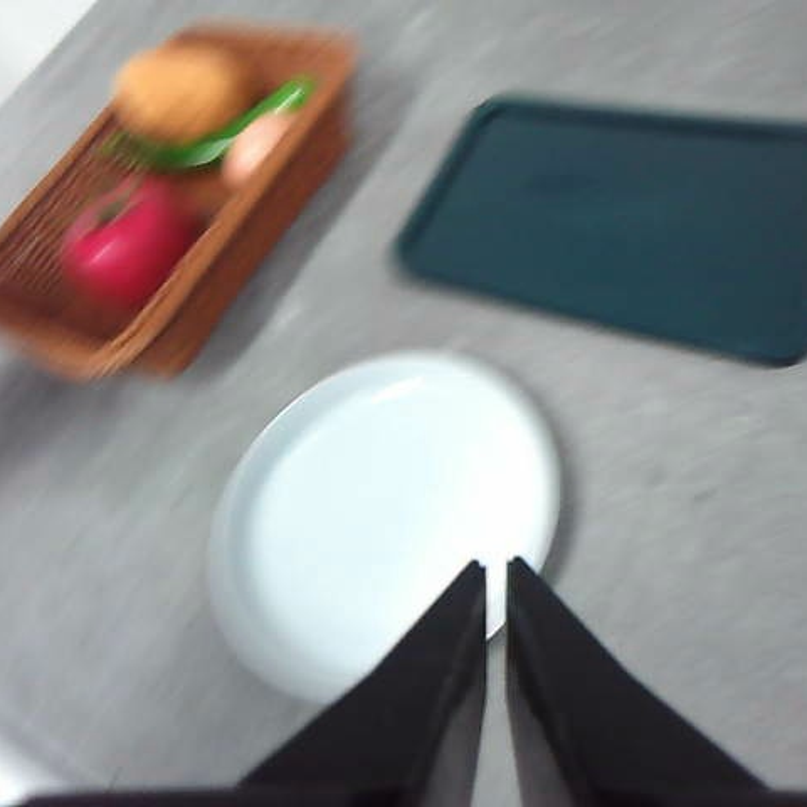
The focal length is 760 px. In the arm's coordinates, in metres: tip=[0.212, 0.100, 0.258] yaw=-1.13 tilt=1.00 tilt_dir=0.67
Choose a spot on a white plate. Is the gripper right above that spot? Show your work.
White plate: at (382, 513)
Going straight down, the gripper lands at: (679, 782)
Gap right in the image ≈ -0.137 m
Gap up in the image ≈ 0.131 m
Image right, in the arm's axes = (cos(yaw), sin(yaw)) = (cos(-1.13), sin(-1.13)) = (0.427, -0.904)
Image up, in the arm's axes = (-sin(yaw), cos(yaw)) = (0.904, 0.427)
Move = gap right · image right + gap up · image up = -0.137 · (0.427, -0.904) + 0.131 · (0.904, 0.427) = (0.060, 0.180) m
Goal = tip + move = (0.212, 0.100) + (0.060, 0.180) = (0.272, 0.280) m
Distance to move = √(0.060² + 0.180²) = 0.190 m
Lined up (within 0.02 m)? 0.190 ≥ 0.02, so no
